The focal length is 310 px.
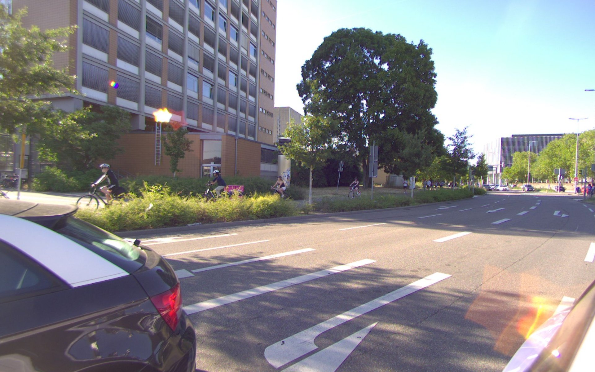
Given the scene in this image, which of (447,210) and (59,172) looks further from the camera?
(59,172)

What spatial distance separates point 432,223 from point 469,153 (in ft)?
76.1

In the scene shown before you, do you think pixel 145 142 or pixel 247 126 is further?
pixel 247 126

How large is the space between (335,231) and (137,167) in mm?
24919

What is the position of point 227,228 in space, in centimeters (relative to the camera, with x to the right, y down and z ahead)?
(-216, 144, 1004)

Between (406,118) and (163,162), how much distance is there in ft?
79.8

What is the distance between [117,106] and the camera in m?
26.1

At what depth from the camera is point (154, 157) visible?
28.0 meters

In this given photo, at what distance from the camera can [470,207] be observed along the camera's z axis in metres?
19.8

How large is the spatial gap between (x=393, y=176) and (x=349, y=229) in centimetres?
4164

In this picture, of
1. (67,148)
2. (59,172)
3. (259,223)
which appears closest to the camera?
(259,223)

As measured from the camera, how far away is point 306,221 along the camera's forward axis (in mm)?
11902

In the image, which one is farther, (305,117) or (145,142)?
(145,142)

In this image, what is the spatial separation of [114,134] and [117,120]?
136cm

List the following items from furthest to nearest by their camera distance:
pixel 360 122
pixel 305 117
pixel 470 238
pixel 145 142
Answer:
pixel 360 122 → pixel 145 142 → pixel 305 117 → pixel 470 238

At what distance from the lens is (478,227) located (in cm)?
1080

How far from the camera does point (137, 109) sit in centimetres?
3242

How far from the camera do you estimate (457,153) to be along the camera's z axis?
102 ft

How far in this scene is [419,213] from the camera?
16010mm

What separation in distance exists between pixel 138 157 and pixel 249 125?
1160 inches

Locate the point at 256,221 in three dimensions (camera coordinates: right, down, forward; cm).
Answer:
(-140, 141, 1160)

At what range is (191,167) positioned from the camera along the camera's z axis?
27281 mm

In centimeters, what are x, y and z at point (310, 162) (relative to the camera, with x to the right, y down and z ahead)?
(79, -92, 1464)
